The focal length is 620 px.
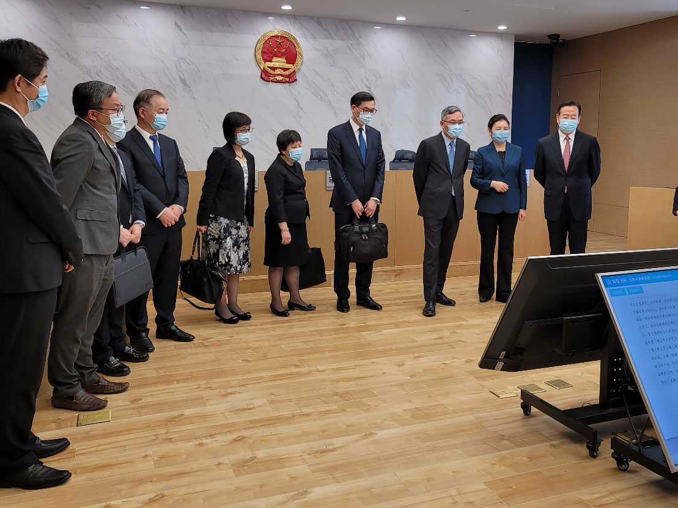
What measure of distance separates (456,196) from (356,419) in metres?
2.75

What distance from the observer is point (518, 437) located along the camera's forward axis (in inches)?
110

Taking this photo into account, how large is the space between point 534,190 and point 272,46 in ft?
14.3

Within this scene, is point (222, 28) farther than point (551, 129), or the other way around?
point (551, 129)

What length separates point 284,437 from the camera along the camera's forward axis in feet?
9.26

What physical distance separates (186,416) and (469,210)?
4363 millimetres

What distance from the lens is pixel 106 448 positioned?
2.72 metres

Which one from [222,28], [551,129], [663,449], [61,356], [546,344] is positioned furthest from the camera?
[551,129]

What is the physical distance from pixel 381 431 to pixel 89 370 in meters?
1.60

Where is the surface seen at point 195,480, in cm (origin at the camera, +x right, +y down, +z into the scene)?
(-56, 88, 244)

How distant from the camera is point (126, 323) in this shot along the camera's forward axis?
4.16 meters

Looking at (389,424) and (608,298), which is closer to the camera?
(608,298)

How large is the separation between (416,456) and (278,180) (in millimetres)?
2788

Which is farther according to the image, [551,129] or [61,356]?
[551,129]

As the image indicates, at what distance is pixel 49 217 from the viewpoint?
2300 mm

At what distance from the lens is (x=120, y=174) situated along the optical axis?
3.20m

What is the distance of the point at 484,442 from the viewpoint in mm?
2748

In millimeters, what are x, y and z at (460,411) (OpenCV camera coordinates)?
(612, 791, 3116)

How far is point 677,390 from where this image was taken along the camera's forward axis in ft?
6.97

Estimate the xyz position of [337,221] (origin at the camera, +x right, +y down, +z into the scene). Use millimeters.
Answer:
(-15, -270, 5223)

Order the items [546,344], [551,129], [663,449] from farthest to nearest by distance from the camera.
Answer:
1. [551,129]
2. [546,344]
3. [663,449]

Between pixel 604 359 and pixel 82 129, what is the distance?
2.65 meters

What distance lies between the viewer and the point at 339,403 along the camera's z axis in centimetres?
322
